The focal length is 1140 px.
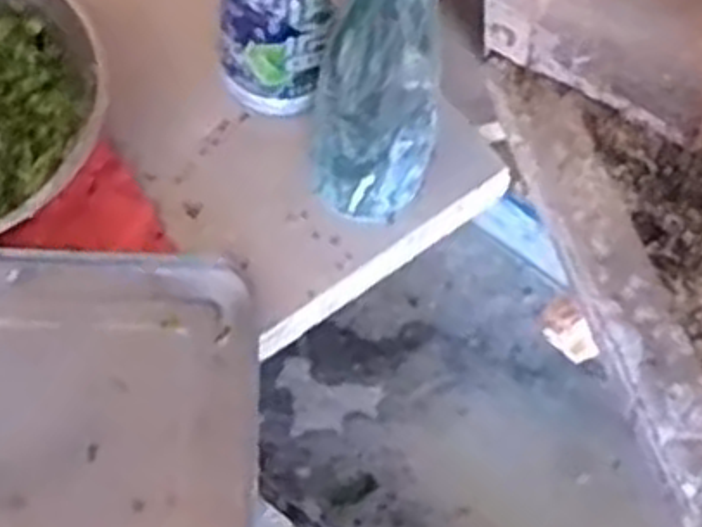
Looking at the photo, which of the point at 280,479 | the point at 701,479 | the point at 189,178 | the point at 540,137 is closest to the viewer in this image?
the point at 701,479

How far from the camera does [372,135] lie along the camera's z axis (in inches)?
22.90

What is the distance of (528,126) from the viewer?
0.606 meters

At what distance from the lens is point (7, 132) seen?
0.643 metres

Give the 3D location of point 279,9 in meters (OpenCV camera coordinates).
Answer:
(-0.038, -0.132, 0.595)

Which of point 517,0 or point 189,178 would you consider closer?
point 517,0

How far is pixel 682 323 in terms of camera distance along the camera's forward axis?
21.82 inches

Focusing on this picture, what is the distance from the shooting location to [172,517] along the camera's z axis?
1.875 feet

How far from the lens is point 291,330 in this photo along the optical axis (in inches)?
26.25

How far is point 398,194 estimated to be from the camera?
25.47 inches

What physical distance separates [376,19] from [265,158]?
16.5cm

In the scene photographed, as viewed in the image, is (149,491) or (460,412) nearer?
(149,491)

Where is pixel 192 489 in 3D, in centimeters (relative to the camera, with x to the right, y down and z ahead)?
(-8.1, 11.7, 57.9)

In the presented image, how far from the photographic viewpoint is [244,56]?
64.7 centimetres

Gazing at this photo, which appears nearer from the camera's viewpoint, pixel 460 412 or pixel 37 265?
pixel 37 265

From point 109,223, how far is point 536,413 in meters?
0.410

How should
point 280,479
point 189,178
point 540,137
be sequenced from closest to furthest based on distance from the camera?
point 540,137 < point 189,178 < point 280,479

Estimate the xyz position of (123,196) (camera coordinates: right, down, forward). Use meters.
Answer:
(-0.133, -0.040, 0.659)

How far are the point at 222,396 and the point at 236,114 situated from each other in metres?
0.182

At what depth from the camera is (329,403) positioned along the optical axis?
908 mm

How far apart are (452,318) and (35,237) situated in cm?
40.8

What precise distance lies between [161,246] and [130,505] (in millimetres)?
154

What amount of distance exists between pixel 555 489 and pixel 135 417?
1.340 feet
